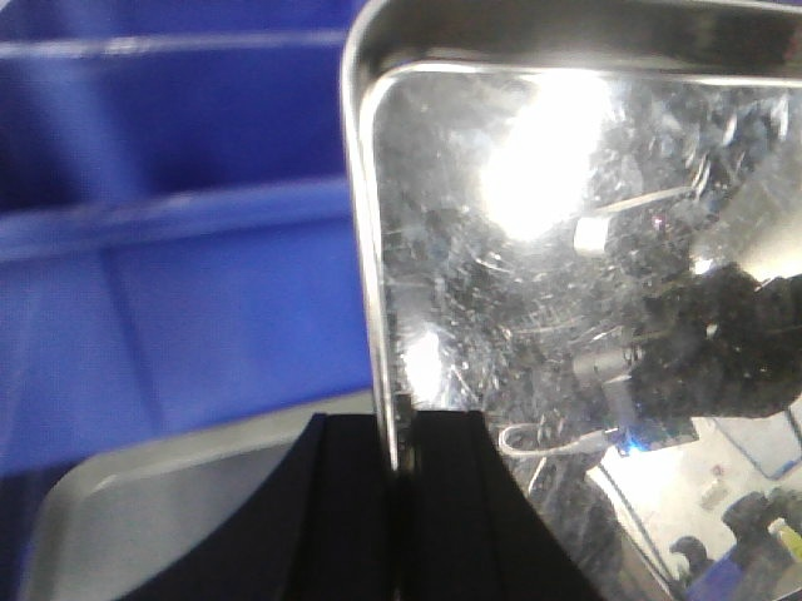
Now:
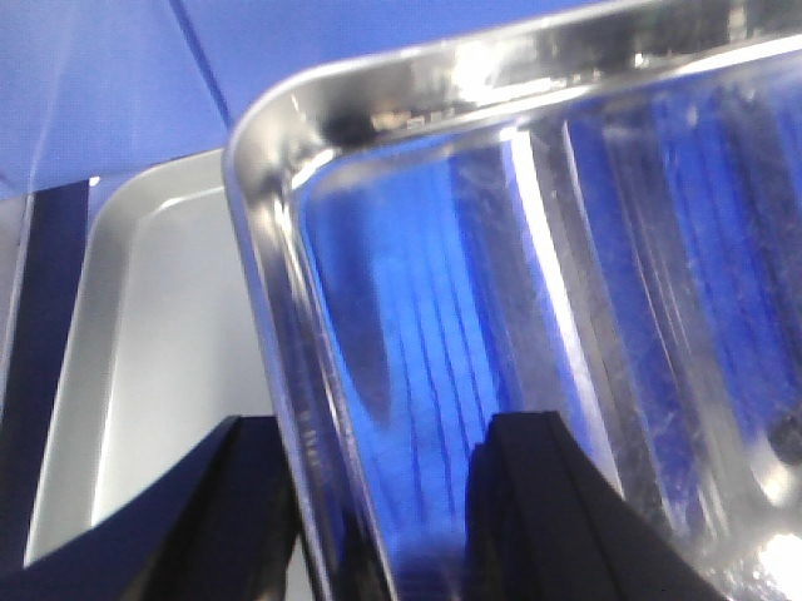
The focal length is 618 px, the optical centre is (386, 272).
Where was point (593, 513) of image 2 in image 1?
on the gripper
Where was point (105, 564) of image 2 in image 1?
on the gripper
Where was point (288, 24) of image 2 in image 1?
[221, 353]
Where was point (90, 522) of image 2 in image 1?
out of view
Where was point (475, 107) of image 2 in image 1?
hidden
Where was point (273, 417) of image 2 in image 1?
on the gripper
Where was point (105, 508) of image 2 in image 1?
out of view
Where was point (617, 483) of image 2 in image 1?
out of view
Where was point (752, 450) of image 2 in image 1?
out of view
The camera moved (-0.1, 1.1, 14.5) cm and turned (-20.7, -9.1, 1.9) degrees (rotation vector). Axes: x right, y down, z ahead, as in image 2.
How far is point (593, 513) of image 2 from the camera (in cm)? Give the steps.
Match in image 1: it moves with the camera, so can't triangulate
Depth ≈ 7.8 cm
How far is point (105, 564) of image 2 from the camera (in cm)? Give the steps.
Match in image 1: it moves with the camera, so can't triangulate
Depth ≈ 6.6 cm
